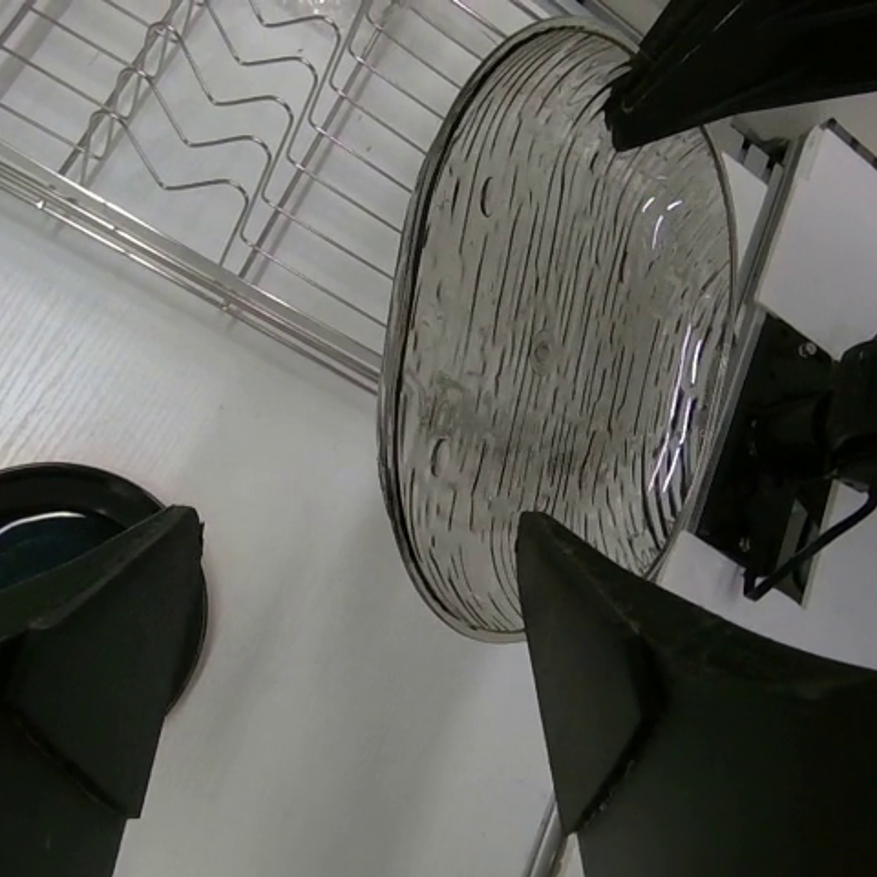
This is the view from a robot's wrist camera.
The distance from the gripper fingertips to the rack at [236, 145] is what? 14.4 inches
